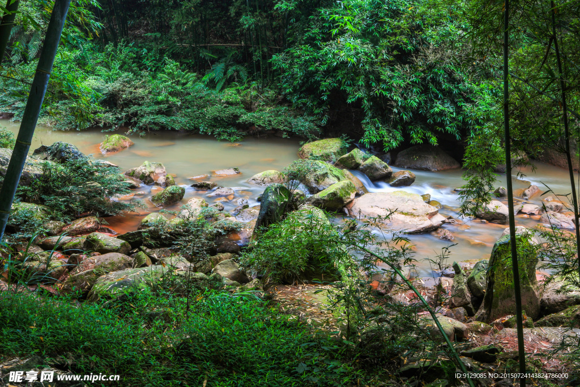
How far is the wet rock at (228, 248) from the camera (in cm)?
517.2
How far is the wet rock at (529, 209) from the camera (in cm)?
710.7
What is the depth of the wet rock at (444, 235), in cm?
609.0
